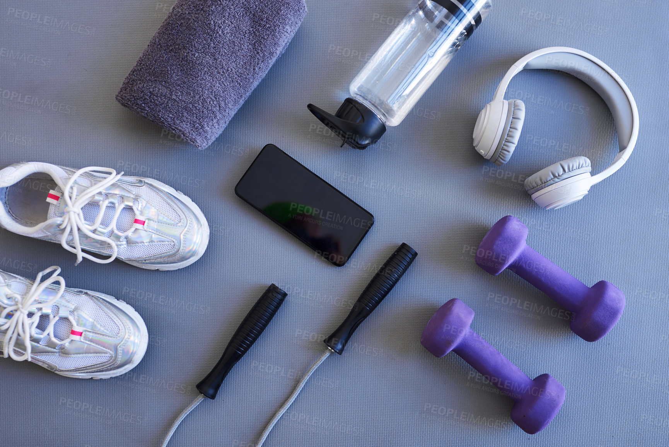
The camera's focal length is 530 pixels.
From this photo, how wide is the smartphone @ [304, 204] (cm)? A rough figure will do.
7 cm
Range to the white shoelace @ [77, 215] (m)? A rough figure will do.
0.56 m
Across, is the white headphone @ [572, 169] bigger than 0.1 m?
Yes
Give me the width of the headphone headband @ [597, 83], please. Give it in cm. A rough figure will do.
15 cm
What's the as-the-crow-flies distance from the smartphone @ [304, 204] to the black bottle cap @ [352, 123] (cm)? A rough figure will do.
11 cm
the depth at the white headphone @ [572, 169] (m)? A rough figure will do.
0.55 m
